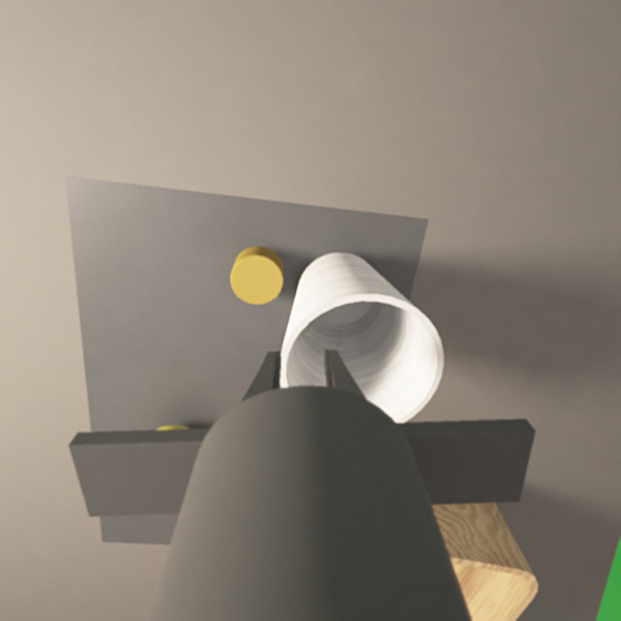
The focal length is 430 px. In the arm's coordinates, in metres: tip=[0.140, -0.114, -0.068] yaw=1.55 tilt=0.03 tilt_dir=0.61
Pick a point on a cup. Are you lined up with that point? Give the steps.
Cup: at (362, 336)
Where the gripper would land: (300, 327)
Error right in the picture ≈ 0.040 m
Error up in the picture ≈ -0.043 m
Picture right, in the arm's axes = (cos(yaw), sin(yaw)) = (cos(1.55), sin(1.55)) = (0.021, 1.000)
Picture up, in the arm's axes = (-sin(yaw), cos(yaw)) = (-1.000, 0.021)
Move = error right * picture right + error up * picture up = 0.040 * (0.021, 1.000) + (-0.043) * (-1.000, 0.021) = (0.044, 0.039) m
Target = tip + move = (0.140, -0.114) + (0.044, 0.039) = (0.184, -0.075) m
Distance to move = sqrt(0.044^2 + 0.039^2) = 0.059 m
Lined up (within 0.02 m)? 0.059 >= 0.02, so no
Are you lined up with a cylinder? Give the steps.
Cylinder: at (257, 275)
Where the gripper would land: (300, 327)
Error right in the picture ≈ -0.023 m
Error up in the picture ≈ 0.000 m
Picture right, in the arm's axes = (cos(yaw), sin(yaw)) = (cos(1.55), sin(1.55)) = (0.021, 1.000)
Picture up, in the arm's axes = (-sin(yaw), cos(yaw)) = (-1.000, 0.021)
Move = error right * picture right + error up * picture up = -0.023 * (0.021, 1.000) + 0.000 * (-1.000, 0.021) = (0.000, -0.023) m
Target = tip + move = (0.140, -0.114) + (0.000, -0.023) = (0.140, -0.137) m
Distance to move = sqrt(0.000^2 + (-0.023)^2) = 0.023 m
Lined up (within 0.02 m)? 0.023 >= 0.02, so no
